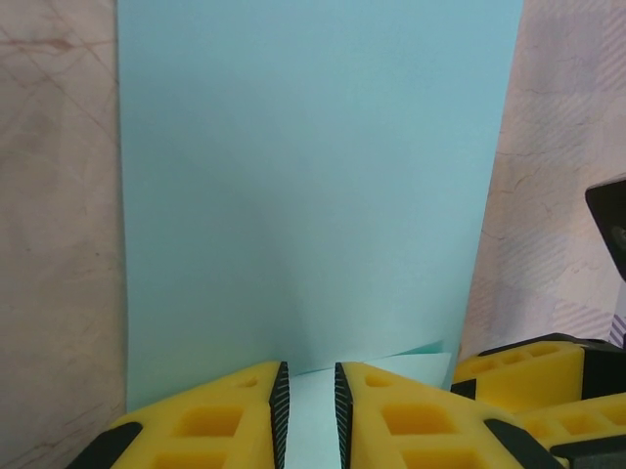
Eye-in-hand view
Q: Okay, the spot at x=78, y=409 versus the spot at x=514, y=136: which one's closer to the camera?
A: the spot at x=78, y=409
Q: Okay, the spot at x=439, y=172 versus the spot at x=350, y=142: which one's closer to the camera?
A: the spot at x=350, y=142
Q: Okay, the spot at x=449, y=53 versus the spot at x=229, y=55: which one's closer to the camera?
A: the spot at x=229, y=55
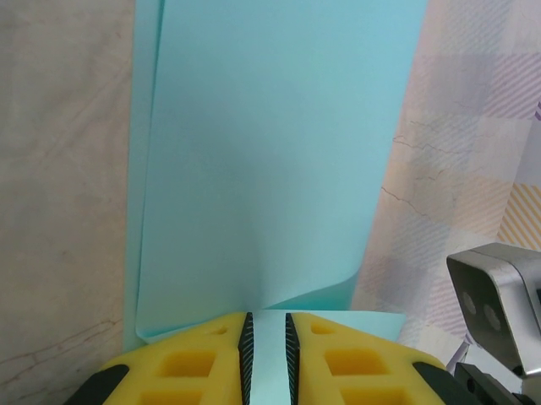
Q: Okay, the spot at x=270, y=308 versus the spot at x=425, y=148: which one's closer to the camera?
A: the spot at x=270, y=308
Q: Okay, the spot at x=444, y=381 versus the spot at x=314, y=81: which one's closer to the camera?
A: the spot at x=444, y=381
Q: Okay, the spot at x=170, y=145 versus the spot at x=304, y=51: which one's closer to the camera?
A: the spot at x=170, y=145
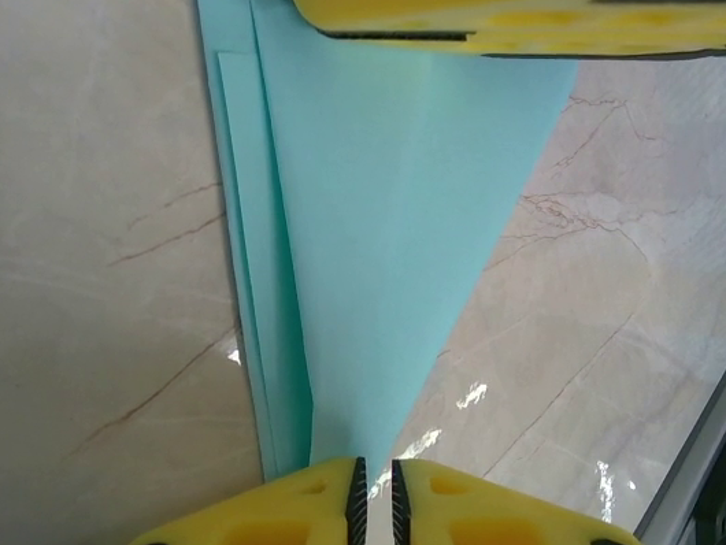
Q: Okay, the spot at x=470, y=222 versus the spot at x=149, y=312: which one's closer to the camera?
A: the spot at x=149, y=312
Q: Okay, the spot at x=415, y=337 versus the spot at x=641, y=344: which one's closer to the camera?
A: the spot at x=415, y=337
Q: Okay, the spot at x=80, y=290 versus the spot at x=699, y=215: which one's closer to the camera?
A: the spot at x=80, y=290
